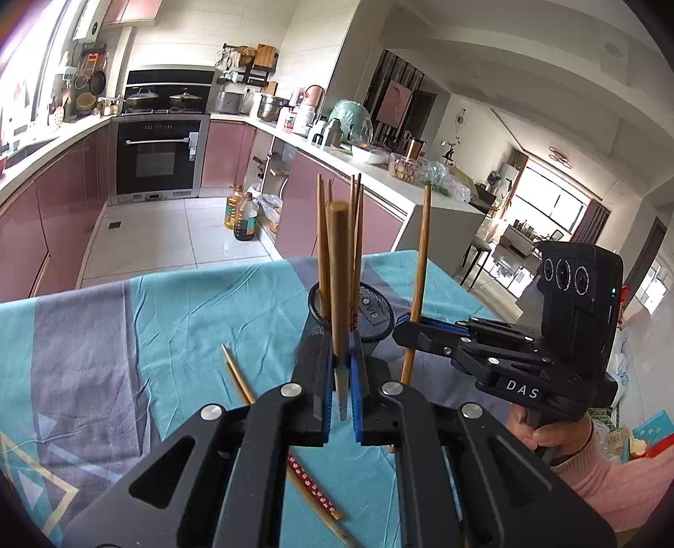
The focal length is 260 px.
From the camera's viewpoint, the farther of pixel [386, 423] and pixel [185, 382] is pixel [185, 382].
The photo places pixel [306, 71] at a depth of 1598 millimeters.
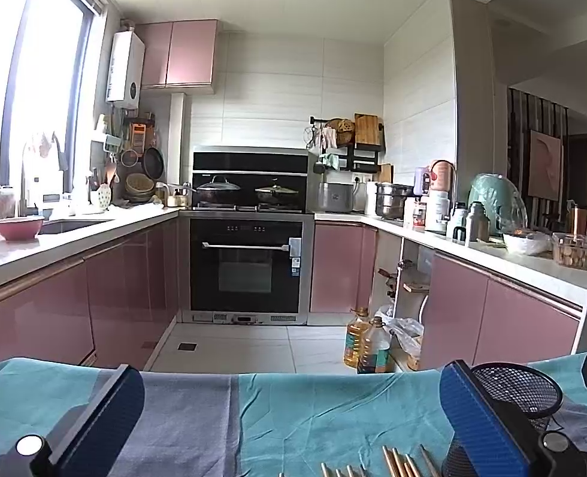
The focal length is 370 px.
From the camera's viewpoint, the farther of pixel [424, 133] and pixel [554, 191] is pixel [554, 191].
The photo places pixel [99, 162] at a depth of 2096 millimeters.
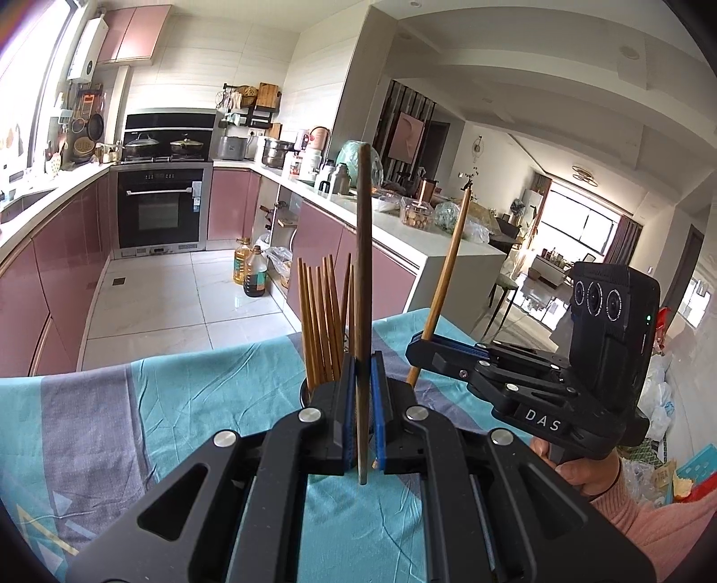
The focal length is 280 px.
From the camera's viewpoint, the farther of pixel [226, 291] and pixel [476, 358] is pixel [226, 291].
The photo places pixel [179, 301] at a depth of 1463 millimeters.
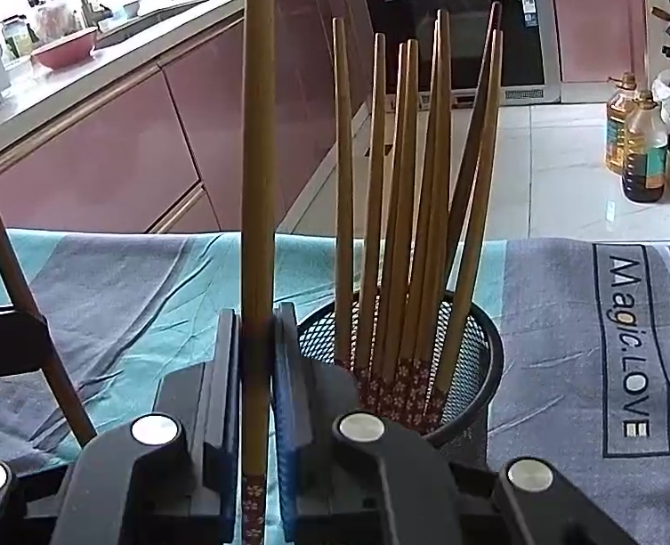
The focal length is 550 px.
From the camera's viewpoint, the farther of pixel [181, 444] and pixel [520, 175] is pixel [520, 175].
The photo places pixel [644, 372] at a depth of 258 millimeters.
